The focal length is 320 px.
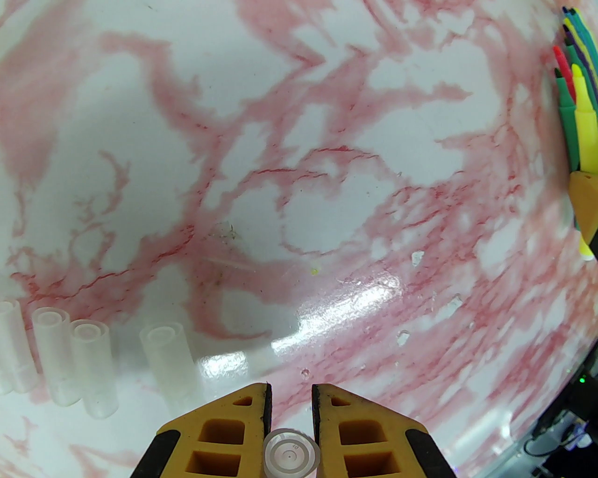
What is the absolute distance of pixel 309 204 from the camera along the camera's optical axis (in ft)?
0.332

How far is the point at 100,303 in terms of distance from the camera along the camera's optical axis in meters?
0.090

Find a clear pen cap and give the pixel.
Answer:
[292,455]

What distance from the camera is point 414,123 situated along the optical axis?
10.4 cm

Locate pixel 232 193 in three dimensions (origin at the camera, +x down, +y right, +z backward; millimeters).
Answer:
(-14, -18, -94)

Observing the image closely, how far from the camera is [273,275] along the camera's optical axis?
10.4 centimetres

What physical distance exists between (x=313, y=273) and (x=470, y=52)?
121 mm

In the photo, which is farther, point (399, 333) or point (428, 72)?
point (399, 333)

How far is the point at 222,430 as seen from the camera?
0.231 feet

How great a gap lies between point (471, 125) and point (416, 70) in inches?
1.38

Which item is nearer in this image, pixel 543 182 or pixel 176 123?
pixel 176 123

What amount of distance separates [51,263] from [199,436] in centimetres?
7.4

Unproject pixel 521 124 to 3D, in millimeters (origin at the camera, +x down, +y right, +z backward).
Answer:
(-61, 120, -120)

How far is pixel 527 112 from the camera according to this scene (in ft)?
0.396

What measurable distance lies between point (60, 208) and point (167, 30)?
66 mm

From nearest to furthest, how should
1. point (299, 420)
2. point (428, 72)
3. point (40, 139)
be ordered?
1. point (40, 139)
2. point (428, 72)
3. point (299, 420)

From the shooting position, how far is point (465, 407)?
0.528 feet

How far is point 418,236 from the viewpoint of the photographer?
115 mm
